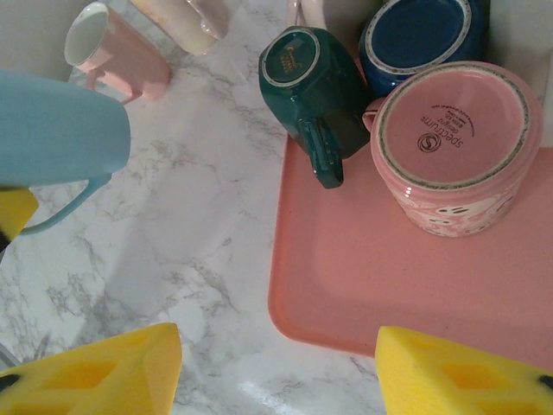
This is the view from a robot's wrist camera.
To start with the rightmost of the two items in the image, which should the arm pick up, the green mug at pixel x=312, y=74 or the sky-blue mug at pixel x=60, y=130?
the green mug

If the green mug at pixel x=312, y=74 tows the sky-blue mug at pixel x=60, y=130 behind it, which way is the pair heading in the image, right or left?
right

